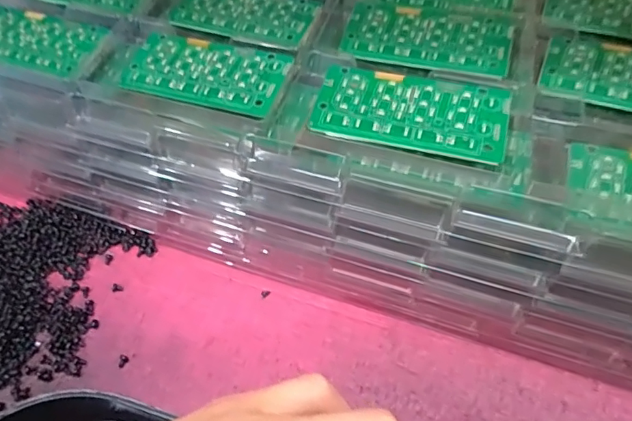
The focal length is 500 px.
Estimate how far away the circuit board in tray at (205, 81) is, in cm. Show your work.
Edge pixels: (133, 55), (280, 88)
True size ~ 8.6 cm
Size in the image = sqrt((280 - 133)**2 + (88 - 55)**2) = 151 px
Depth = focal length * true size / size in the image = 500 * 8.6 / 151 = 28.5 cm
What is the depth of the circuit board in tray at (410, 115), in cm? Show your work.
Edge pixels: (318, 95), (508, 129)
True size ~ 9.9 cm
Size in the image = sqrt((508 - 318)**2 + (129 - 95)**2) = 193 px
Depth = focal length * true size / size in the image = 500 * 9.9 / 193 = 25.6 cm
